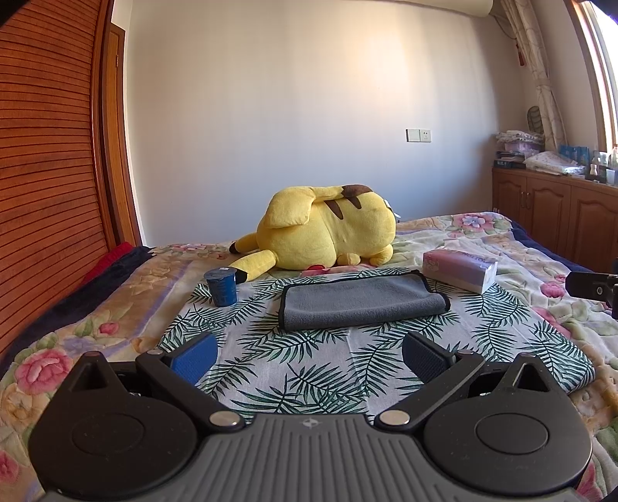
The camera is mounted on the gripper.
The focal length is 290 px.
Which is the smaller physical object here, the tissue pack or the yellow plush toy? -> The tissue pack.
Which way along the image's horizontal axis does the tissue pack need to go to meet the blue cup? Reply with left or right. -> Left.
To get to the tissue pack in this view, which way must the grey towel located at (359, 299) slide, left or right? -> Right.
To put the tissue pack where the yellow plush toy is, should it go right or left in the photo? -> Left.
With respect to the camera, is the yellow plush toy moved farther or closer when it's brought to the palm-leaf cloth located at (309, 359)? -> Closer.
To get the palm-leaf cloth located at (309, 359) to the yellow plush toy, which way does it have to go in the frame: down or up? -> Up.
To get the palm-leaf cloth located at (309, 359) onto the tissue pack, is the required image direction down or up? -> Up.
